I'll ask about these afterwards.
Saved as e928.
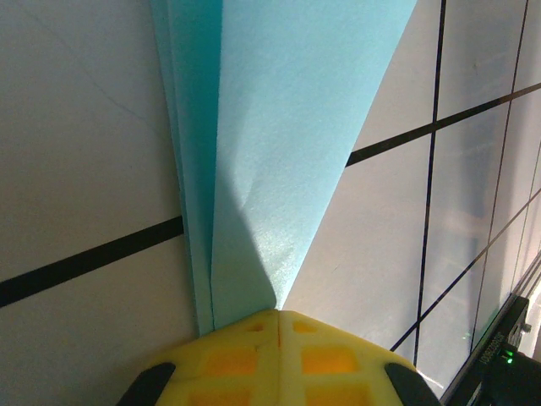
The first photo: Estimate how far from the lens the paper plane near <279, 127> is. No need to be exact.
approximately 8 centimeters

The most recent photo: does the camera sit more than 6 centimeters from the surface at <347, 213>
yep

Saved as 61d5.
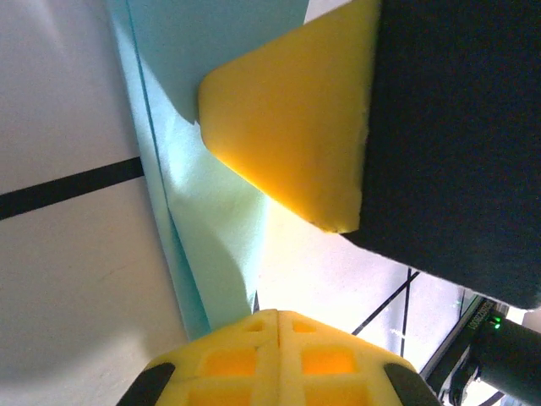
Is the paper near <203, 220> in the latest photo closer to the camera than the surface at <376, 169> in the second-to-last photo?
yep

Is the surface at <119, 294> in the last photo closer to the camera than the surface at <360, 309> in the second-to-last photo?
yep

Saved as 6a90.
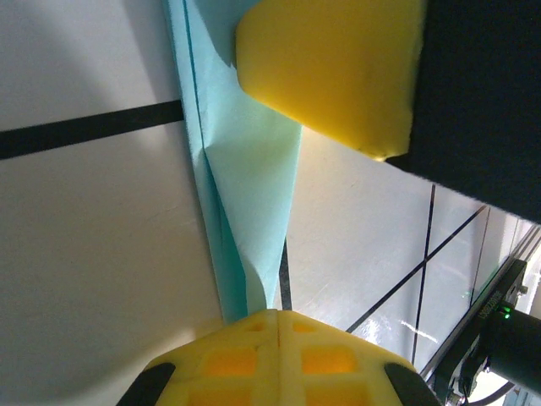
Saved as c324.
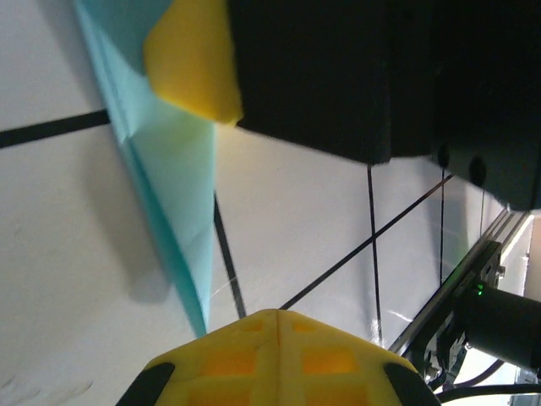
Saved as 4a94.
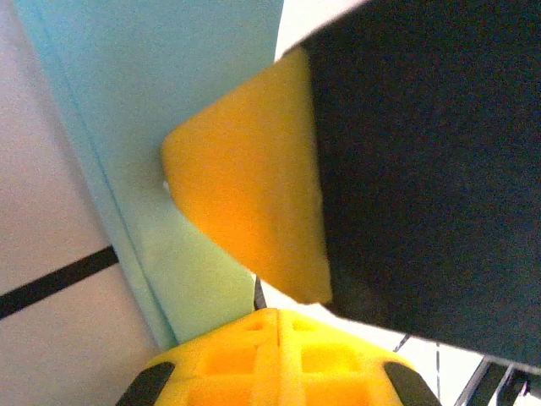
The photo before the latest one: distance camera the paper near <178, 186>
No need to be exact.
approximately 11 centimeters

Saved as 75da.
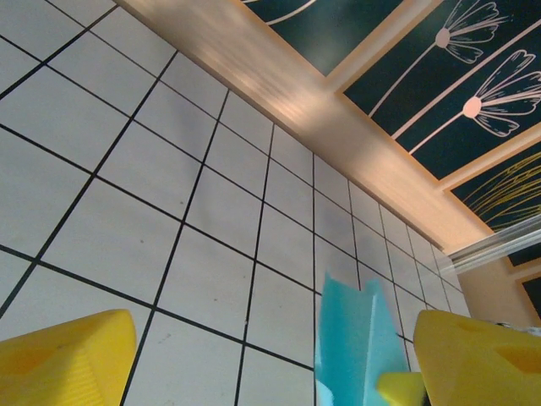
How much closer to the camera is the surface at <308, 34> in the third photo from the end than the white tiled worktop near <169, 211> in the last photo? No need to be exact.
29 centimeters

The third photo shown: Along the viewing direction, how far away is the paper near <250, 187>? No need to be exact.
approximately 8 centimeters

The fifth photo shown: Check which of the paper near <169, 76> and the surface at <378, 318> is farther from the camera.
the paper near <169, 76>

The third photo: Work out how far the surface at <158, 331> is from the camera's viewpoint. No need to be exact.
approximately 8 centimeters

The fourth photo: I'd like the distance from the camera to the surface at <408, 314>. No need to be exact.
approximately 26 centimeters

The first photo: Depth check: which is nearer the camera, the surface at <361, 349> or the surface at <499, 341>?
the surface at <361, 349>

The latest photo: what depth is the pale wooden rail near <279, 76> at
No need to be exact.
approximately 58 centimeters

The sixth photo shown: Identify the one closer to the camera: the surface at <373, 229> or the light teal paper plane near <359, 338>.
the light teal paper plane near <359, 338>

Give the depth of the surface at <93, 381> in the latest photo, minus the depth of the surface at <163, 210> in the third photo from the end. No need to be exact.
-3 centimeters

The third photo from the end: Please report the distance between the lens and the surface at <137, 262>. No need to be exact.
approximately 11 centimeters

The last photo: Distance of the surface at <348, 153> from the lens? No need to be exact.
approximately 68 centimeters

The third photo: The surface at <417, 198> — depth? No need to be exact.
approximately 15 centimeters

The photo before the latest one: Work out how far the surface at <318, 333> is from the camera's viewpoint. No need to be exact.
approximately 8 centimeters

